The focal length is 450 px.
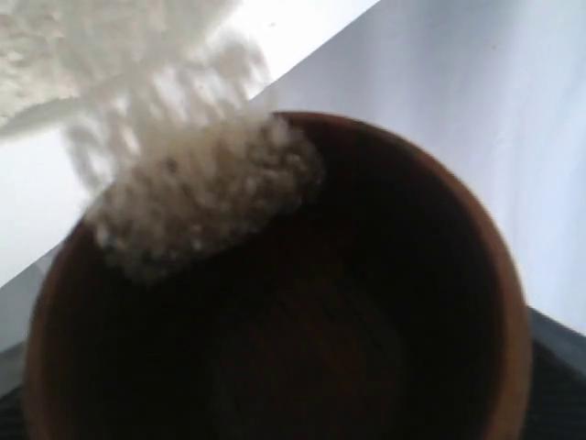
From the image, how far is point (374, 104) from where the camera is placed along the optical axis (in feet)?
1.77

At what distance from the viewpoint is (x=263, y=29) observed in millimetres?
272

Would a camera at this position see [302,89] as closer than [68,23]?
No

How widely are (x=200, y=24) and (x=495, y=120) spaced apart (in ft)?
1.46

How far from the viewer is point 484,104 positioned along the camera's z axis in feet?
1.64

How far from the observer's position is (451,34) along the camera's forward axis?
0.50m

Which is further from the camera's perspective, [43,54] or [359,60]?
[359,60]

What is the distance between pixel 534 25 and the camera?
475mm

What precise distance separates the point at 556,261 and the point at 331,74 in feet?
1.07

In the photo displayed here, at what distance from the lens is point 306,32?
1.029ft

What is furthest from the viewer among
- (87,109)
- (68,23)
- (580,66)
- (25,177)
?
(580,66)

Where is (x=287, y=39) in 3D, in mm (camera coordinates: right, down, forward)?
(-4, -109, 305)

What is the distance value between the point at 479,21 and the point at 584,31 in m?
0.10

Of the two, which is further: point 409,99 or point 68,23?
point 409,99

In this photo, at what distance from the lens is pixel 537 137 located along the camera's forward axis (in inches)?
19.00

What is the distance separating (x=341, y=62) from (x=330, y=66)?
1.4 centimetres

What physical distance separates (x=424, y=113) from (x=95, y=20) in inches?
18.22

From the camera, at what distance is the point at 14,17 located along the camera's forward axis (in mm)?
92

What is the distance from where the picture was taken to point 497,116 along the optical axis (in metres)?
0.49

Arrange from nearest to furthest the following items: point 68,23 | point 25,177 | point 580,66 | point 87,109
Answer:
point 68,23, point 87,109, point 25,177, point 580,66

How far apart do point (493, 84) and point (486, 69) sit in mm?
18

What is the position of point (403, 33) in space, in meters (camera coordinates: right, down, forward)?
(0.126, -0.191, 0.517)

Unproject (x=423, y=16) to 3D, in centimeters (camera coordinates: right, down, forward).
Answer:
(14.6, -20.6, 50.8)
